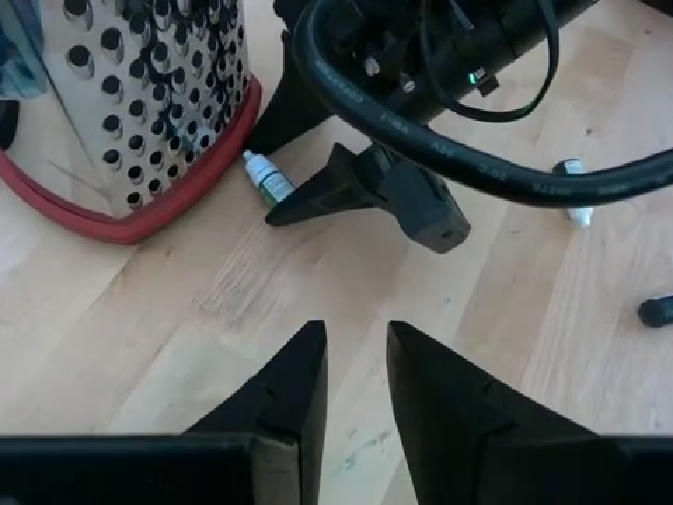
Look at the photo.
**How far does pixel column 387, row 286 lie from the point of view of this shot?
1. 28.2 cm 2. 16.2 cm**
1. 28.2 cm

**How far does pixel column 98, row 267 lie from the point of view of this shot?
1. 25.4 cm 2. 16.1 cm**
1. 25.4 cm

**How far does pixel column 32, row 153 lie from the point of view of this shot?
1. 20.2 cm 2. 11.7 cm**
1. 20.2 cm

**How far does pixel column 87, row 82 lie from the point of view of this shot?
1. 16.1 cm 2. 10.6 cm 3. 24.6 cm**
1. 16.1 cm

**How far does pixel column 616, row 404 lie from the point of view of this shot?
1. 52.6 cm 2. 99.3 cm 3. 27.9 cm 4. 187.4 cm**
3. 27.9 cm

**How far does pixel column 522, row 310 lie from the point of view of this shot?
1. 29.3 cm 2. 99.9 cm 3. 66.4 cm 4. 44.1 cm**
1. 29.3 cm

